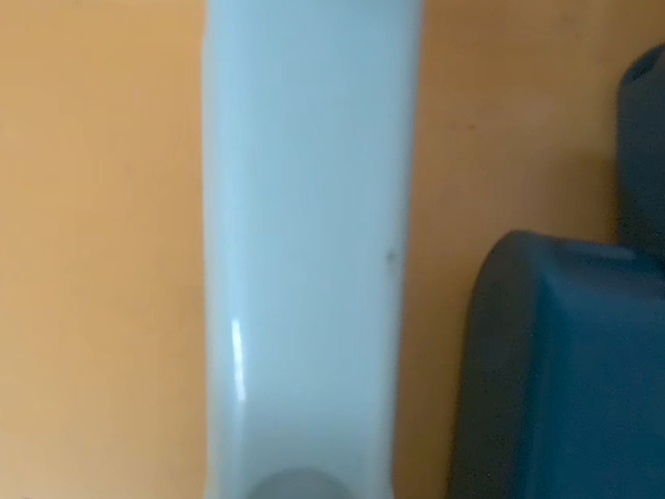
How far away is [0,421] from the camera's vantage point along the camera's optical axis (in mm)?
99

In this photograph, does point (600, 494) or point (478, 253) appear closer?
point (600, 494)

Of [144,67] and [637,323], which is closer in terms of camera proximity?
[637,323]

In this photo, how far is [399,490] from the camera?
10.3 cm

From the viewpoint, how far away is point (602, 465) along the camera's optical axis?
0.075 metres

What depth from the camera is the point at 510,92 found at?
111mm

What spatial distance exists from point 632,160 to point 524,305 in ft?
0.137

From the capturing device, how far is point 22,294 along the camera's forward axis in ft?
0.331

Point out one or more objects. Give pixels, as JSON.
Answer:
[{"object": "pale mint pruning plier", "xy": [312, 281]}]

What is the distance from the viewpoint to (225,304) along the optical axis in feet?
0.198

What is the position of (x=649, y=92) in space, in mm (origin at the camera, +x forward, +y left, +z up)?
(101, -57, 26)

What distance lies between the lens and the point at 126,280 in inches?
4.03

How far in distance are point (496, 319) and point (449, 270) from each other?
18 mm

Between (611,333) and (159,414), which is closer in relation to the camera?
(611,333)

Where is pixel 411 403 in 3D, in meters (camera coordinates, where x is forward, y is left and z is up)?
(0.104, -0.016, -0.029)

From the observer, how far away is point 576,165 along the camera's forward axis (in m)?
0.111

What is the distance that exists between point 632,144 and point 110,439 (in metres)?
0.115

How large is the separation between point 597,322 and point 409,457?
45mm
